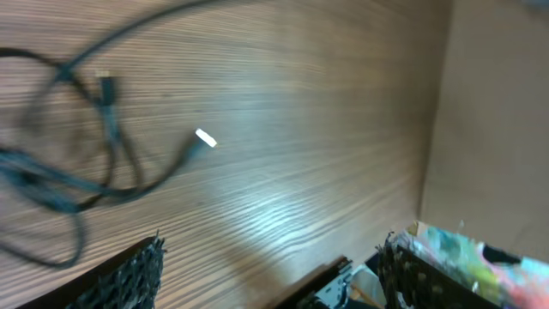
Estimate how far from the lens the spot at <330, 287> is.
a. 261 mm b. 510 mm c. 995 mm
b. 510 mm
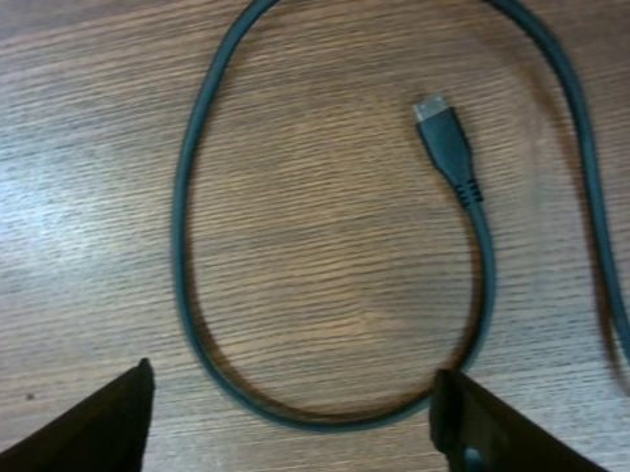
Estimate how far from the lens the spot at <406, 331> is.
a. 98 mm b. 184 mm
b. 184 mm
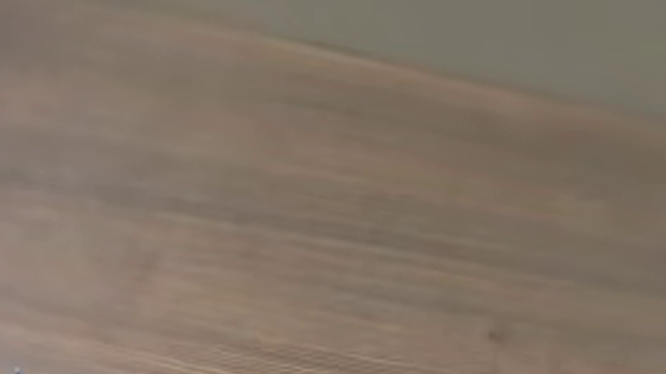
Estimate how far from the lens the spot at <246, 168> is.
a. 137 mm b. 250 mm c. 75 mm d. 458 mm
d. 458 mm
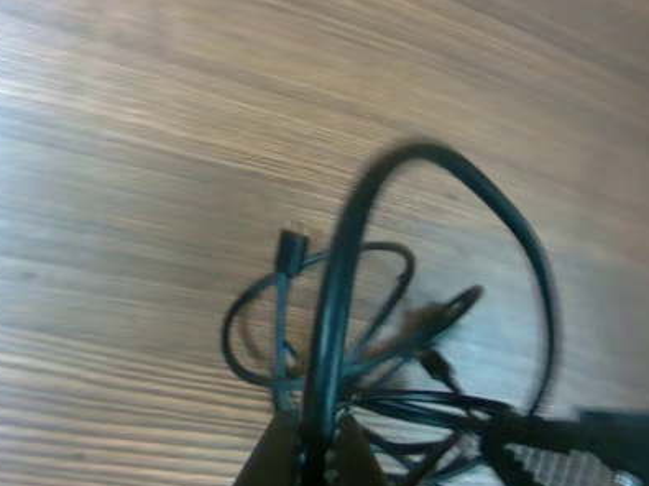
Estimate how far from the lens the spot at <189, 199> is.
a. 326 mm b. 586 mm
a. 326 mm
